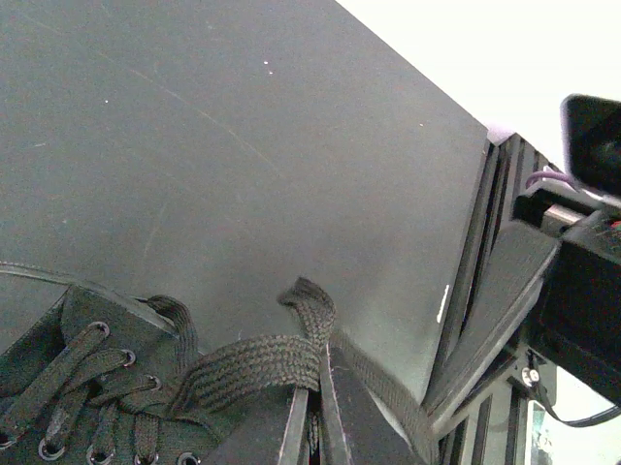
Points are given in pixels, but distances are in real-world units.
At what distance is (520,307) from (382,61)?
1.462 feet

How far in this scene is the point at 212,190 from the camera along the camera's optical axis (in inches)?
10.82

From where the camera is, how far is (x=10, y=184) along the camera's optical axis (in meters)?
0.212

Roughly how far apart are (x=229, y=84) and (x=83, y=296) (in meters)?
0.230

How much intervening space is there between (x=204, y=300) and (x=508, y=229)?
6.79 inches

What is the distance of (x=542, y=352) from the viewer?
0.159m

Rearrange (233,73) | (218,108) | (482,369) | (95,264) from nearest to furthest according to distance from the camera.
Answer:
(482,369) → (95,264) → (218,108) → (233,73)

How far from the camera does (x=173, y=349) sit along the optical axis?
0.189m

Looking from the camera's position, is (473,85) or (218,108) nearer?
(218,108)

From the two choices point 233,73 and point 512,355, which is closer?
point 512,355

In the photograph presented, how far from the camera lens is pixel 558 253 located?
130 mm

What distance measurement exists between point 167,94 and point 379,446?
1.006 ft

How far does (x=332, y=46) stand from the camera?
45.0cm

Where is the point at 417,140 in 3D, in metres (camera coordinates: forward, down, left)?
(0.439, -0.109, -0.122)

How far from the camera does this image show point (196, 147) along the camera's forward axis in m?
0.286

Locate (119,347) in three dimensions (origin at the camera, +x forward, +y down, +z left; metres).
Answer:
(0.170, 0.050, 0.086)

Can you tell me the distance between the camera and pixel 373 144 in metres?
0.393
